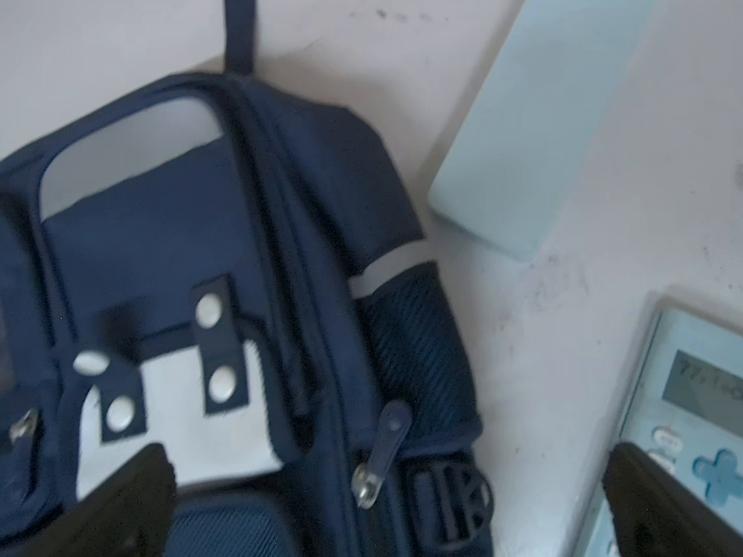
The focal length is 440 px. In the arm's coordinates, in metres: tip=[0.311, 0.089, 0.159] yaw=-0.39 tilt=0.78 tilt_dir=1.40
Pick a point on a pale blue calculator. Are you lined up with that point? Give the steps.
Pale blue calculator: at (732, 425)
Spot straight below the gripper: (433, 410)
Gap right in the picture ≈ 0.127 m
Gap up in the picture ≈ -0.006 m
Picture right, in the arm's axes = (cos(yaw), sin(yaw)) = (cos(-0.39), sin(-0.39)) = (0.925, -0.380)
Picture up, in the arm's axes = (-sin(yaw), cos(yaw)) = (0.380, 0.925)
Move = gap right × picture right + gap up × picture up = 0.127 × (0.925, -0.380) + (-0.006) × (0.380, 0.925) = (0.115, -0.054) m
Goal = tip + move = (0.311, 0.089) + (0.115, -0.054) = (0.426, 0.035) m
Distance to move = √(0.115² + (-0.054)²) = 0.127 m
Lined up (within 0.02 m)? 0.127 ≥ 0.02, so no
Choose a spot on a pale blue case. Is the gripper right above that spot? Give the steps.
Pale blue case: at (556, 87)
Spot straight below the gripper: (433, 410)
Gap right in the picture ≈ 0.071 m
Gap up in the picture ≈ 0.158 m
Picture right, in the arm's axes = (cos(yaw), sin(yaw)) = (cos(-0.39), sin(-0.39)) = (0.925, -0.380)
Picture up, in the arm's axes = (-sin(yaw), cos(yaw)) = (0.380, 0.925)
Move = gap right × picture right + gap up × picture up = 0.071 × (0.925, -0.380) + 0.158 × (0.380, 0.925) = (0.126, 0.119) m
Goal = tip + move = (0.311, 0.089) + (0.126, 0.119) = (0.437, 0.208) m
Distance to move = √(0.126² + 0.119²) = 0.173 m
Lined up (within 0.02 m)? 0.173 ≥ 0.02, so no
